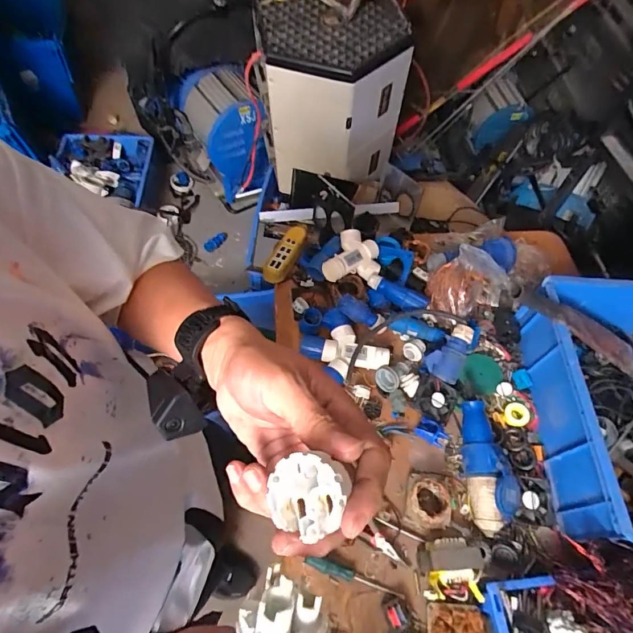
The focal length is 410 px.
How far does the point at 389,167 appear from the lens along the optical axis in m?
1.64

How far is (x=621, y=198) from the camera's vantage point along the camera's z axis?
1.68 metres

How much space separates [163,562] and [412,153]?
5.873ft

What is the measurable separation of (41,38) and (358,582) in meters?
2.65

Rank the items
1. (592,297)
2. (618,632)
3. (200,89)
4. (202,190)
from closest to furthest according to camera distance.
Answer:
1. (618,632)
2. (592,297)
3. (200,89)
4. (202,190)

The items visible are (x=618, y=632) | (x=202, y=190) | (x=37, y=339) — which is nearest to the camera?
(x=37, y=339)

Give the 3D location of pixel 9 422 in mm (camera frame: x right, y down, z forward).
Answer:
(-176, 61, 236)

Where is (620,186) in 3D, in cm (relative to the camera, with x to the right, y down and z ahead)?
(119.9, -51.0, 162.2)

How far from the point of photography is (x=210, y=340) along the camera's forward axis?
0.945 feet

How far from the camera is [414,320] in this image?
36.82 inches

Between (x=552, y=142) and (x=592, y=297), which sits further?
(x=552, y=142)

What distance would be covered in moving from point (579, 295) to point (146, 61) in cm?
170.5

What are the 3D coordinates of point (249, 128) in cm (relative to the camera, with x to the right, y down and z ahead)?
(-28.3, -79.7, 174.3)

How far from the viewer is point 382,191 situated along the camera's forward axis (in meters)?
1.53

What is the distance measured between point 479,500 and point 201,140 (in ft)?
5.69

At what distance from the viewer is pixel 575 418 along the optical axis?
771 mm

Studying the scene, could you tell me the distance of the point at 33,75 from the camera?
2102 mm

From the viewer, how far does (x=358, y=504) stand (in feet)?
0.59

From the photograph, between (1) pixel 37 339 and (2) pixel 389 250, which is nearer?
(1) pixel 37 339

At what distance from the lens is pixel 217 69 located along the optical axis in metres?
1.74

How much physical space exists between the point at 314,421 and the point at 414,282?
842 mm

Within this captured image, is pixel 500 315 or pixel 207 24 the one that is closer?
pixel 500 315
